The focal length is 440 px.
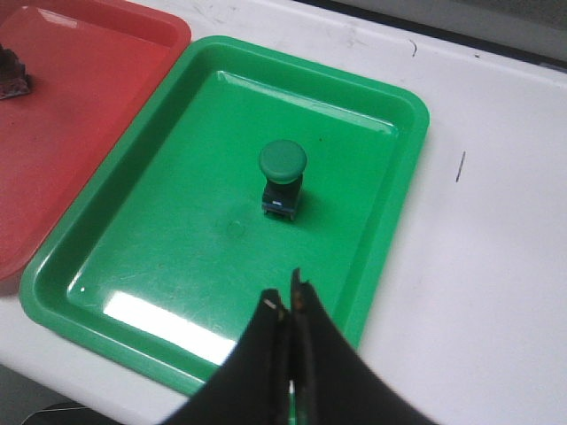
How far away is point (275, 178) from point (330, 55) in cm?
23.2

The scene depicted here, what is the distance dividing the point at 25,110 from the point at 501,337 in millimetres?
493

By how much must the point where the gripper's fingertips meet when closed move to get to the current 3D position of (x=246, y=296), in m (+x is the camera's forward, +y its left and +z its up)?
(0.244, 0.031, -0.046)

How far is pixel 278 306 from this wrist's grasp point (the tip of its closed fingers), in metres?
0.019

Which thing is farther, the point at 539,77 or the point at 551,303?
the point at 539,77

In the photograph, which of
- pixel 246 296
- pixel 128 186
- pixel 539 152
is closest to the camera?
pixel 246 296

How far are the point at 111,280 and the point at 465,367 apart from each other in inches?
11.46

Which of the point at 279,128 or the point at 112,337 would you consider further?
the point at 279,128

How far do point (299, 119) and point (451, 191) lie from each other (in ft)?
0.541

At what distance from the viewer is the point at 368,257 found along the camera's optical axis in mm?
348

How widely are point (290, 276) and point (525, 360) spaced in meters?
0.193

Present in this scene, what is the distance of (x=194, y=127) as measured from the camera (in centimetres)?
44.5

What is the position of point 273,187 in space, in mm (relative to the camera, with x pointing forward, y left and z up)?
(361, 6, 12)

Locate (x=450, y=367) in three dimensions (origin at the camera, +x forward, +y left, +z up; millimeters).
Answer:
(337, -130, -126)

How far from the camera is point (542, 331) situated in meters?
0.350

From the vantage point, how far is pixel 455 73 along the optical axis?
0.485m

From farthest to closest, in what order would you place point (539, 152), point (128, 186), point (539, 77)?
point (539, 77) > point (539, 152) > point (128, 186)

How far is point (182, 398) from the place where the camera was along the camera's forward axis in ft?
1.063

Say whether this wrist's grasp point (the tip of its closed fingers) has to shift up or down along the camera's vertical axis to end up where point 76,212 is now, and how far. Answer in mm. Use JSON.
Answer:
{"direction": "up", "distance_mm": 24}

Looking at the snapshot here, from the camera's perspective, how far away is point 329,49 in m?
0.504

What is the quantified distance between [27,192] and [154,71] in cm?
16.7

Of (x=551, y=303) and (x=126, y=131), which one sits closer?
(x=551, y=303)

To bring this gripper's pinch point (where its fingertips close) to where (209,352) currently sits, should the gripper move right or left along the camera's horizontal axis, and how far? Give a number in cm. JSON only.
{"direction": "left", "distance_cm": 5.8}

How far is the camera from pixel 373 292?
0.336 metres

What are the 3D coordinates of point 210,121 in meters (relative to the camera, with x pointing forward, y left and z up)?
(0.449, 0.072, 0.083)

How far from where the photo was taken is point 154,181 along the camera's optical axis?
413mm

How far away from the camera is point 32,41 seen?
50.0 centimetres
